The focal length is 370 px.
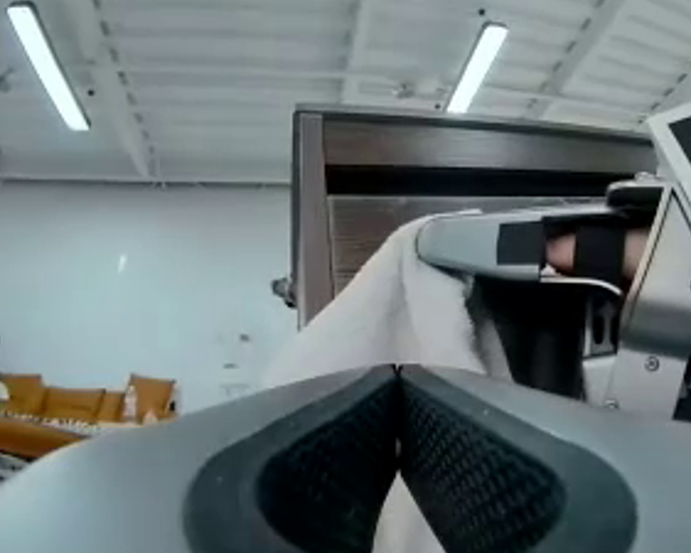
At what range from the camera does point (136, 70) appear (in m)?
2.581

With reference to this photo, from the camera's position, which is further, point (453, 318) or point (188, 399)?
point (188, 399)

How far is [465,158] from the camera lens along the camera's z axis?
311 mm

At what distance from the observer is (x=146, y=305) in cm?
340.5

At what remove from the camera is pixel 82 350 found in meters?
3.193

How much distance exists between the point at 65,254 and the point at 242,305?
1940mm

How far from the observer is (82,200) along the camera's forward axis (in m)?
3.607

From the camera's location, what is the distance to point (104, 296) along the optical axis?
3381 millimetres

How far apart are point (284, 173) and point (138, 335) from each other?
2153 mm

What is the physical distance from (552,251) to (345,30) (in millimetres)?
2889

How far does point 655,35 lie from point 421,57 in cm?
238.7

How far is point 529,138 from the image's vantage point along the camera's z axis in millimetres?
332

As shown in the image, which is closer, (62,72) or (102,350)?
(62,72)

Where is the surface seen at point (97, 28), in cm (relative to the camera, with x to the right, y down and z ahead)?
(-191.1, -168.8, 209.5)

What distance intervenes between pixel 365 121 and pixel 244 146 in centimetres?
368.8

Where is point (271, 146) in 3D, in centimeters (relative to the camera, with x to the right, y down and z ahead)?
(-79.1, -132.2, 365.8)

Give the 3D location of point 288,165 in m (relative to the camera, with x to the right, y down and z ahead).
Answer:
(-0.641, -1.193, 3.933)

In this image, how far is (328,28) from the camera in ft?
7.702

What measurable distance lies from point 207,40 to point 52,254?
8.859 feet

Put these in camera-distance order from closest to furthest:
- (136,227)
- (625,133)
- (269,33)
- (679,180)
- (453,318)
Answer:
(679,180) < (453,318) < (625,133) < (269,33) < (136,227)

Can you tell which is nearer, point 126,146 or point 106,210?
point 126,146

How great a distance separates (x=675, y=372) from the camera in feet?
0.354

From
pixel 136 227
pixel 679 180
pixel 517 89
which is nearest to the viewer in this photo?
pixel 679 180
